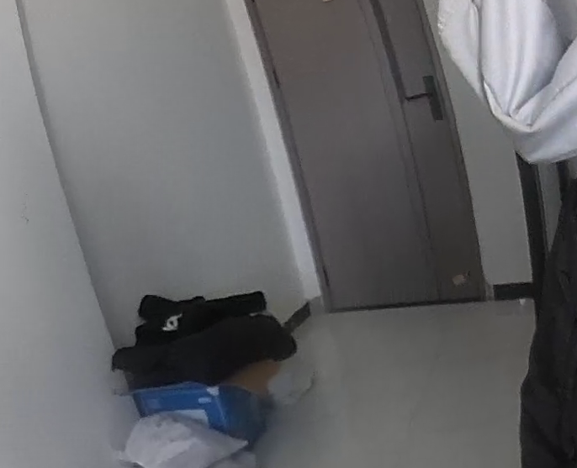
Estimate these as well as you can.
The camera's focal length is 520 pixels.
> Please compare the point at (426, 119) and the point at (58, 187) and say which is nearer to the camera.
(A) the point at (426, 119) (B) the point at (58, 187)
B
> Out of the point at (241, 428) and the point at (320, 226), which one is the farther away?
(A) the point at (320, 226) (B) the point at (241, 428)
A
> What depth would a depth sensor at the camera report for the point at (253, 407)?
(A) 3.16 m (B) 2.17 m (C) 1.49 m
C
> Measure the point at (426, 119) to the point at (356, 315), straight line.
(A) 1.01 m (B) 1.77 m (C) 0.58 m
A
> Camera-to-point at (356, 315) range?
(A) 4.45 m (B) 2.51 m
B
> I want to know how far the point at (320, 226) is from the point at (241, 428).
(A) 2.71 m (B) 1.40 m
B
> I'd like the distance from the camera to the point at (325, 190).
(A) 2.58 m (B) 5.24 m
A
